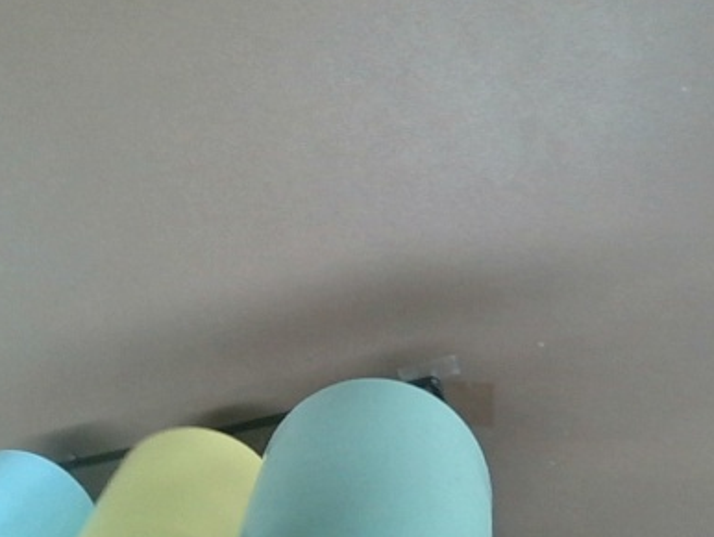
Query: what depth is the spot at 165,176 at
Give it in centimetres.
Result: Roughly 36.2 centimetres.
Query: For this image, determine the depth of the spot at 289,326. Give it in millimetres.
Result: Approximately 364 millimetres.
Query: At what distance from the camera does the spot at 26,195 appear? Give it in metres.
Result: Looks like 0.370 metres.
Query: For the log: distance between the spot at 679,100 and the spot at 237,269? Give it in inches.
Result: Roughly 8.9 inches in a straight line.
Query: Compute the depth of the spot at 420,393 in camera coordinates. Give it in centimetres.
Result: Close to 19.4 centimetres.
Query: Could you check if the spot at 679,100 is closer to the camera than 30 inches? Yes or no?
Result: Yes
